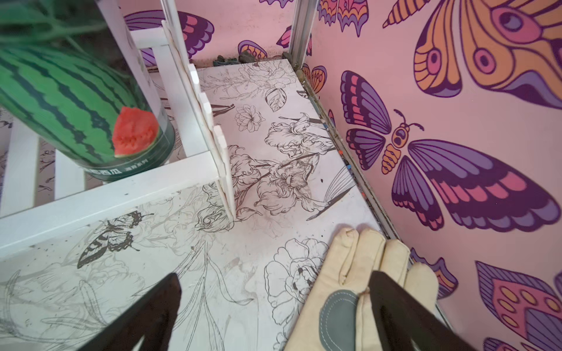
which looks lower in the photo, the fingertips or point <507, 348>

point <507, 348>

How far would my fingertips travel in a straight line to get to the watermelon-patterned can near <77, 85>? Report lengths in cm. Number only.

13.0

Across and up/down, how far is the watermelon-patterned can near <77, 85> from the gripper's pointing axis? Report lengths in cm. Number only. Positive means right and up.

(-9.5, 8.0)

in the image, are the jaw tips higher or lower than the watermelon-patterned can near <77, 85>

lower

